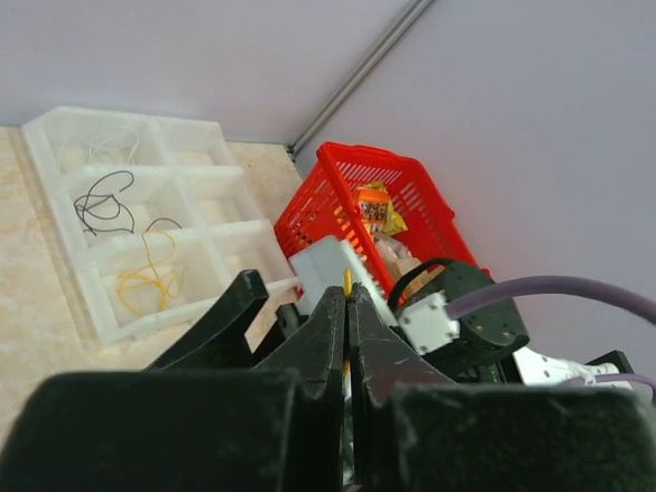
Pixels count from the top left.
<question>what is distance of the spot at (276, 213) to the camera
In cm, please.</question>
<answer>96.3 centimetres</answer>
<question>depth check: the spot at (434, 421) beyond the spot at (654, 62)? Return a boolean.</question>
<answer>False</answer>
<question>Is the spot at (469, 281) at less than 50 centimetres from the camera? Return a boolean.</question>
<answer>True</answer>
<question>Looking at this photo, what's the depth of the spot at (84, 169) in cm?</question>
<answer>64.1 centimetres</answer>
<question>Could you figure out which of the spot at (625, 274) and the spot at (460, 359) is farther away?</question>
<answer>The spot at (625, 274)</answer>
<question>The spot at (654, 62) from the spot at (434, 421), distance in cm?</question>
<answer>87.9 centimetres</answer>
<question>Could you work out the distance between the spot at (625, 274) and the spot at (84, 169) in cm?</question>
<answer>89.2 centimetres</answer>
